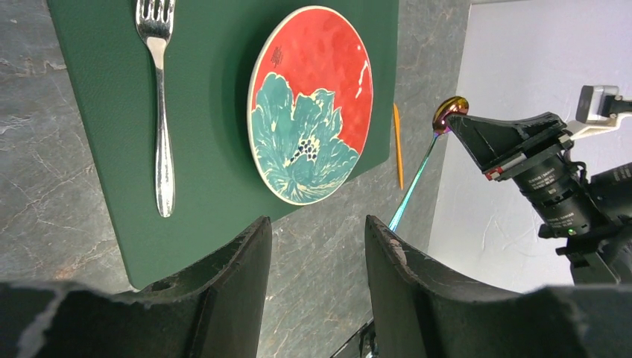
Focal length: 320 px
Depth to the point at column 71, row 187, please.
8.6 inches
Please compare the point at column 253, row 114 and the point at column 481, row 95 and say which is nearer to the camera.
The point at column 253, row 114
From where this photo was taken, how far away is the point at column 264, row 158?
12.6 inches
Which lies at the greater depth: the point at column 99, row 270 or the point at column 150, row 322?
The point at column 99, row 270
what's the real distance the point at column 333, row 247 to the point at column 481, row 95
23.2 inches
depth of the point at column 333, row 247
20.1 inches
Taking depth into account, what's the distance between the point at column 264, row 158 and the point at column 150, row 322?
10.9 inches
